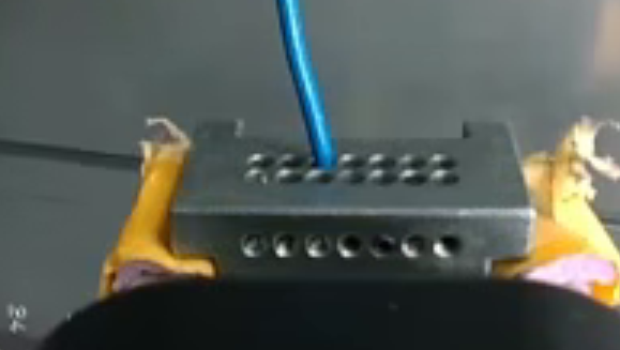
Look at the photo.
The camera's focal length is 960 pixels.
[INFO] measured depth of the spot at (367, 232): 0.114 metres
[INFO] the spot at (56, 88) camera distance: 0.277 metres
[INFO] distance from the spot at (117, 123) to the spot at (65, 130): 0.017 metres
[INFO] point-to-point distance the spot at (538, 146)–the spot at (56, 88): 0.136 metres
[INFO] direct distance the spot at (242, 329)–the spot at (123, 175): 0.202 metres
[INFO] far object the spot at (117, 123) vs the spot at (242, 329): The spot at (117, 123)
